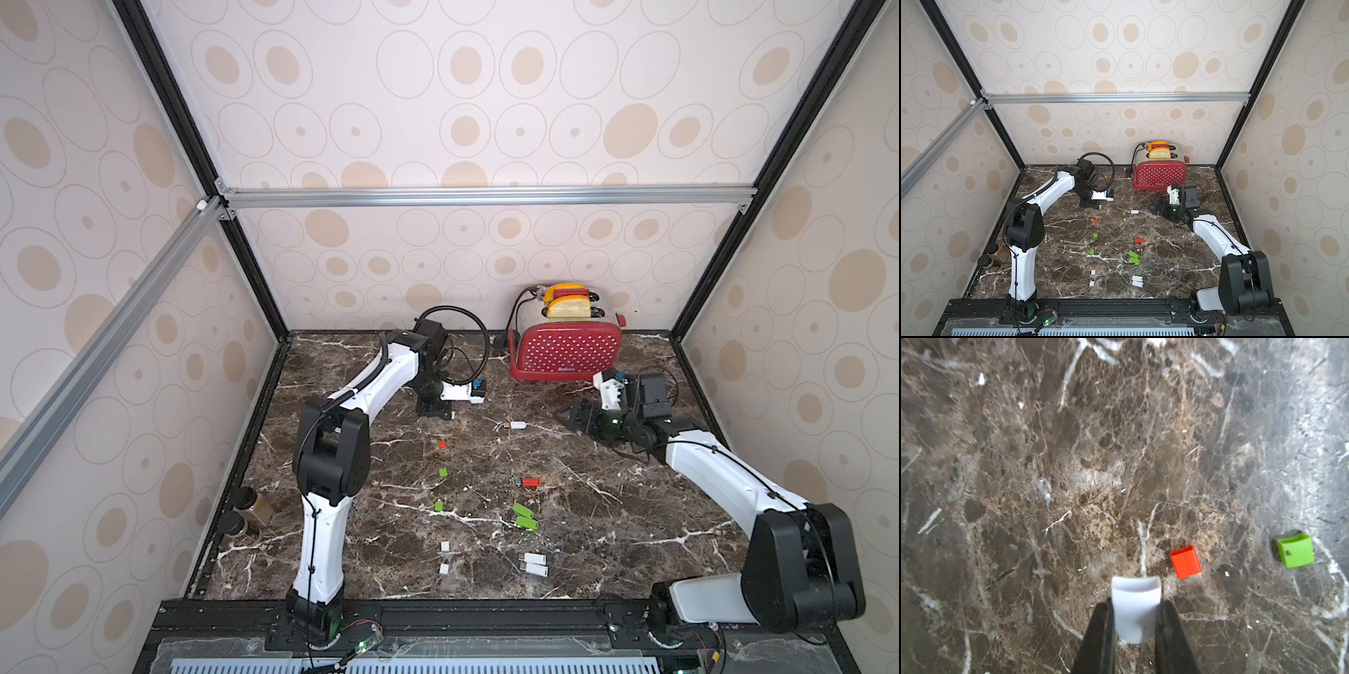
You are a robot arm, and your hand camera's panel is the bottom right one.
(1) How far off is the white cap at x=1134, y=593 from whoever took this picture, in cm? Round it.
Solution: ~9 centimetres
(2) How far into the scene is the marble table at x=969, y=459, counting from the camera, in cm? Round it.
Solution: ~18 centimetres
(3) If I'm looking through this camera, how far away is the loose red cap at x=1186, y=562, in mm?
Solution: ~172 millimetres
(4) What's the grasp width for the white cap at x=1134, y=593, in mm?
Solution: ~15 millimetres
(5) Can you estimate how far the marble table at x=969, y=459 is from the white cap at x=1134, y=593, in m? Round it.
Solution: ~0.16 metres
